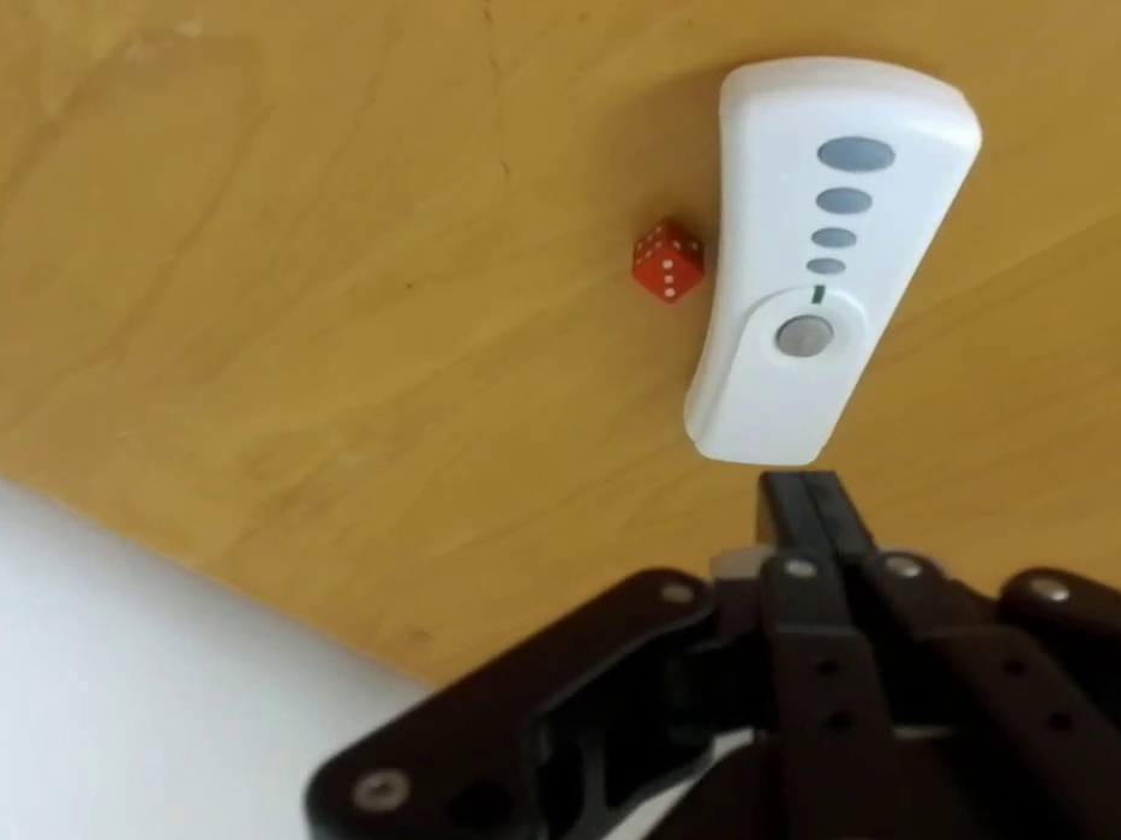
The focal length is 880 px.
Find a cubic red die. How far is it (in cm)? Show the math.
Location: (669, 259)
Edge pixels: (642, 287), (694, 235)
Apparent span = √((694 − 642)² + (287 − 235)²) = 74 px
True span ≈ 2.1 cm
Distance = focal length × true span / apparent span = 880 × 2.1 / 74 = 25.0 cm
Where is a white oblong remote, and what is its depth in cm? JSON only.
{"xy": [825, 251], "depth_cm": 21.9}
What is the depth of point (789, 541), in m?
0.138
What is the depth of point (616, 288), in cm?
27.0
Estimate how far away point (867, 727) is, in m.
0.087
